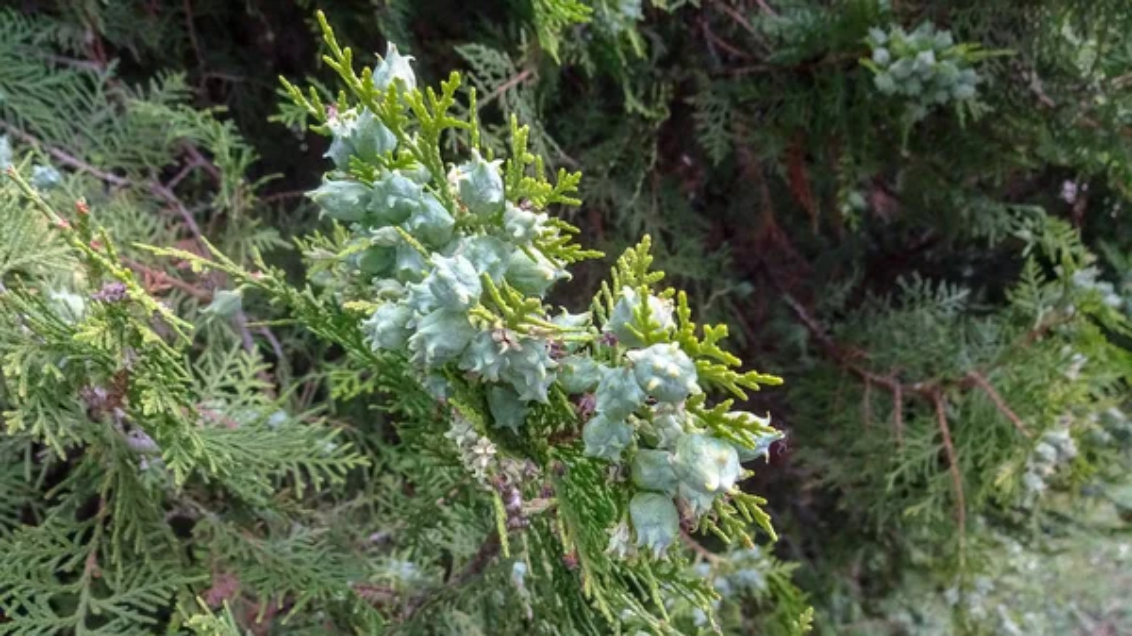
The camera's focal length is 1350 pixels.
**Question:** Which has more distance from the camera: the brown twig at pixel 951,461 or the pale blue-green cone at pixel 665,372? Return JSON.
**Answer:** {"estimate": "brown twig"}

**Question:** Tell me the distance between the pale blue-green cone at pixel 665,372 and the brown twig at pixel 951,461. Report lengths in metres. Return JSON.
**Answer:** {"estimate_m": 0.291}

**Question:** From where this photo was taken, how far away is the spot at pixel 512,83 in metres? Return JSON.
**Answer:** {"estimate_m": 0.486}

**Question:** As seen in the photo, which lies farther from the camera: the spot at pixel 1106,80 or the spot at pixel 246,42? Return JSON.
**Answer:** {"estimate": "spot at pixel 246,42"}

